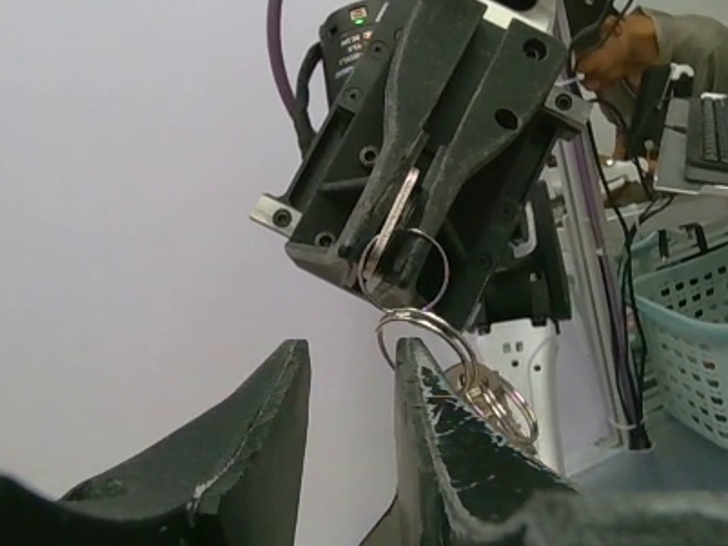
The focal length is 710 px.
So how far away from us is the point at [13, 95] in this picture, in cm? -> Around 62.9 cm.
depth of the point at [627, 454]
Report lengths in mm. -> The point at [627, 454] sits about 833 mm away.
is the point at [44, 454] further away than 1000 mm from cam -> No.
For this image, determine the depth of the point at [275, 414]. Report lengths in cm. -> Approximately 10.2 cm.
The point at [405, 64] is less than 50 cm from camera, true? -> Yes.
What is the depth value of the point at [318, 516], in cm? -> Roughly 79.8 cm.
